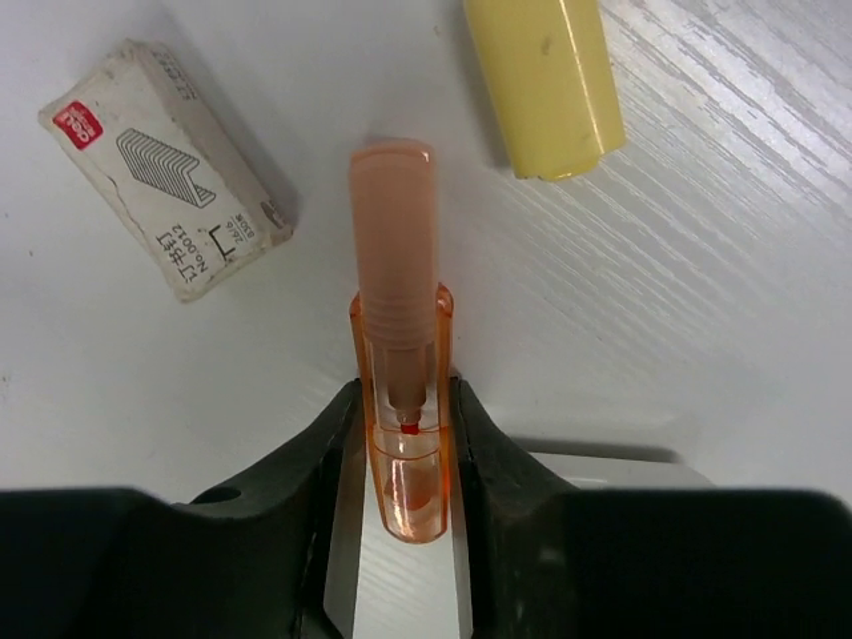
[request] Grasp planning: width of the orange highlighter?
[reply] roughly 2.5 centimetres
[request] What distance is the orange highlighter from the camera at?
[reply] roughly 12.5 centimetres
